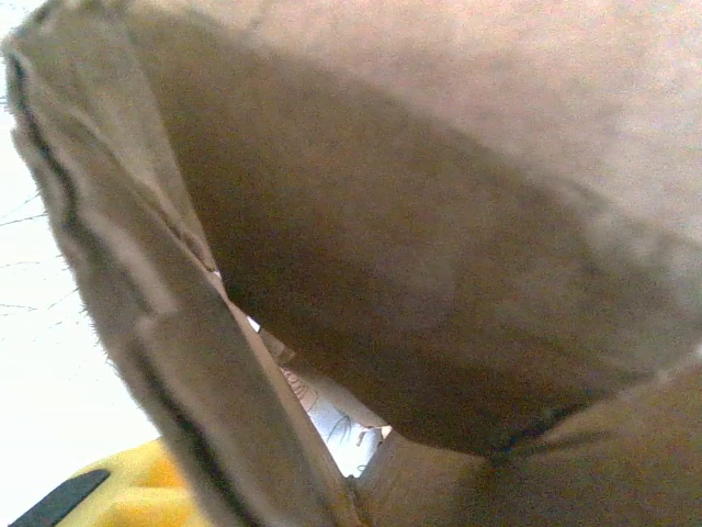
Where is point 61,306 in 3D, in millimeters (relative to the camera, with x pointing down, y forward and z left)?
(18, 174, 120)

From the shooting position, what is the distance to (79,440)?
0.163 meters

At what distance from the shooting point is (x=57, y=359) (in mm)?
169

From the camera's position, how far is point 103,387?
16.9cm

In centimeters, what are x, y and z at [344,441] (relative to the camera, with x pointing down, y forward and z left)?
(7.3, 17.6, 0.4)

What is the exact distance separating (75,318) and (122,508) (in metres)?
0.144

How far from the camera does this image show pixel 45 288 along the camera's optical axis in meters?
0.175

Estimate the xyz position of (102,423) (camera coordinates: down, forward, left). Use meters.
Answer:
(0.062, 0.166, 0.099)

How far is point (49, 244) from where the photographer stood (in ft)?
0.588

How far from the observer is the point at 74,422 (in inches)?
6.46

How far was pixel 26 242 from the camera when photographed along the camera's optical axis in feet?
0.584

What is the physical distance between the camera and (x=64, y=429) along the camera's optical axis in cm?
16.3

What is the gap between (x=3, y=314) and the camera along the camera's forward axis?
0.169 meters
